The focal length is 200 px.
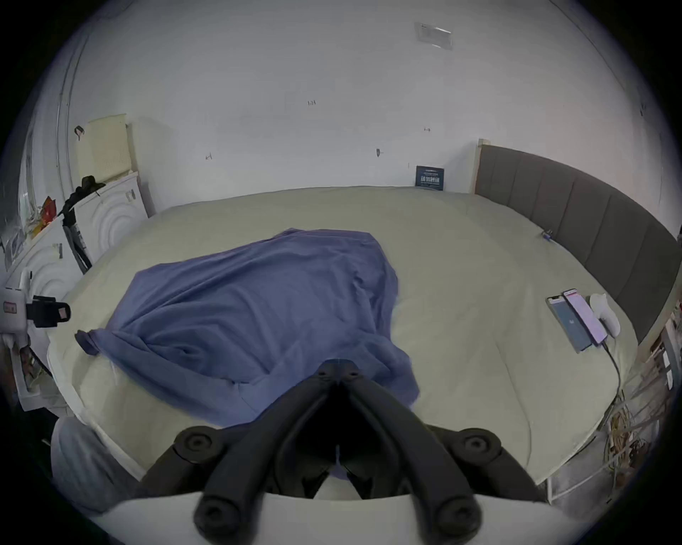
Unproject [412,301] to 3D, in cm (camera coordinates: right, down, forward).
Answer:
(11.2, 4.4, 30.2)

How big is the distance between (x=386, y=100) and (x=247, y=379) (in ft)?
3.942

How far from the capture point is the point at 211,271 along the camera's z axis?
353mm

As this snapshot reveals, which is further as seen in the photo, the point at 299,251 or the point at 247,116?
the point at 247,116

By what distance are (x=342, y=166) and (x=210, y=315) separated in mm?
981

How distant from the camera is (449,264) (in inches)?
14.74

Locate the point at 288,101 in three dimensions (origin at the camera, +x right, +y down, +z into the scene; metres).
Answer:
(-0.265, -0.872, 0.762)

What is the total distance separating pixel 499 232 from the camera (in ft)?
1.600

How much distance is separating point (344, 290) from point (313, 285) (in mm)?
52

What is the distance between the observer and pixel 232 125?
0.804 metres

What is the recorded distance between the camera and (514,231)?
49.0cm

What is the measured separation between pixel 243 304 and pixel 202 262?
200 millimetres

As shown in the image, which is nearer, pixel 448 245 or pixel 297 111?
pixel 448 245

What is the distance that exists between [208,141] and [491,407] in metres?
1.482

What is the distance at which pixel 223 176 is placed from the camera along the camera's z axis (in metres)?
0.970

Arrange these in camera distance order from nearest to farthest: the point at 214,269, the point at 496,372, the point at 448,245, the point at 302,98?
1. the point at 496,372
2. the point at 214,269
3. the point at 448,245
4. the point at 302,98

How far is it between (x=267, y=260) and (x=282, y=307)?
12.0 cm

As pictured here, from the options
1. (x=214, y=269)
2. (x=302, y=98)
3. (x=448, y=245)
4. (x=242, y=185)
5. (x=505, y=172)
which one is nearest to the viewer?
(x=214, y=269)

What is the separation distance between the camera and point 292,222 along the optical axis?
575 millimetres

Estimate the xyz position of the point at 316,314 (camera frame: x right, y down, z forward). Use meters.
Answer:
(-0.035, 0.059, 0.277)

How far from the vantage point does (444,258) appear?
0.391 m

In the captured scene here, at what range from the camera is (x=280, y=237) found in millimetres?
425

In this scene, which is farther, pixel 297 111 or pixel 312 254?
pixel 297 111
